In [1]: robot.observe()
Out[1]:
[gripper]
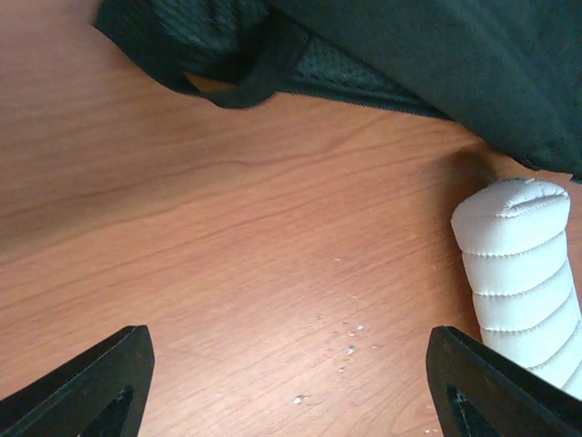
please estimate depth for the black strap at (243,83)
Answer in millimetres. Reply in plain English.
Maybe 154 mm.
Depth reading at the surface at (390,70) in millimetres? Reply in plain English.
Its depth is about 193 mm.
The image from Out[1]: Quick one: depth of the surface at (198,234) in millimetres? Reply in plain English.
181 mm from the camera.
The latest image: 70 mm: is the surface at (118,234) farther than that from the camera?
yes
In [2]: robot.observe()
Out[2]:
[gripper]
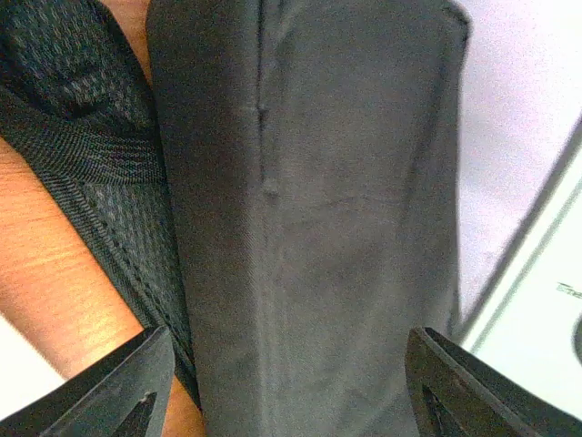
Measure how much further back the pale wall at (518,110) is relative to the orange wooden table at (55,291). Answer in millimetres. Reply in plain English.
340 mm more distance.
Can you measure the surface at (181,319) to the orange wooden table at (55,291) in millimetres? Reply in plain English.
57 mm
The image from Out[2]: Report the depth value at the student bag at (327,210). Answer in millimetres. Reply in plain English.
Around 192 mm.
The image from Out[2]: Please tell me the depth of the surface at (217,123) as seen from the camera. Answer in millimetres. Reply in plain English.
Maybe 139 mm.
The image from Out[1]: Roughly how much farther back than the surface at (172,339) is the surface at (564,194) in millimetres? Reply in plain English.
Depth difference is 46 mm.
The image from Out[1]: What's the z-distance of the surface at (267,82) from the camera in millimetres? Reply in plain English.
It's roughly 164 mm from the lens.
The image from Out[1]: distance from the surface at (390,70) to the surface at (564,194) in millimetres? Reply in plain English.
Approximately 138 mm.
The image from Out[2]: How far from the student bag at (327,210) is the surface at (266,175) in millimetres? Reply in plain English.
Roughly 57 mm.
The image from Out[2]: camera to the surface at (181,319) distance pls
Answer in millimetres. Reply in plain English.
The depth is 178 mm.
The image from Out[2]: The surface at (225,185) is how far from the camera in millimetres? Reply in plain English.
It's about 142 mm away.
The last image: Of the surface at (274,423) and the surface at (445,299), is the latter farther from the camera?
yes
